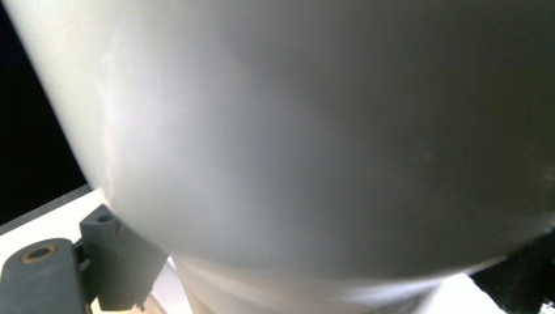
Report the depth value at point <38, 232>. 537 millimeters
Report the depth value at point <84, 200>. 606 millimeters
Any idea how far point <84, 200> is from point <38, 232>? 94 millimeters
